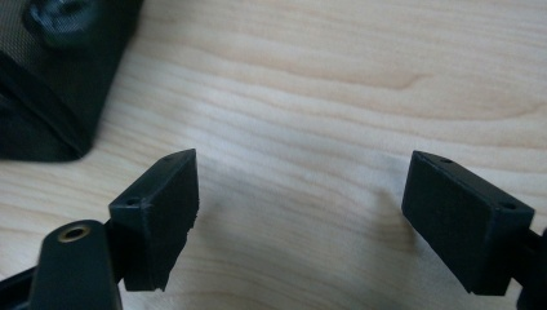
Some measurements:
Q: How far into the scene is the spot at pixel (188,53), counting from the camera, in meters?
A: 0.146 meters.
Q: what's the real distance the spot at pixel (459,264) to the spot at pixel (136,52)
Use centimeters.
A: 16.4 centimeters.
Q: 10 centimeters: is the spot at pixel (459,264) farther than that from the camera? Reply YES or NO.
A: NO.
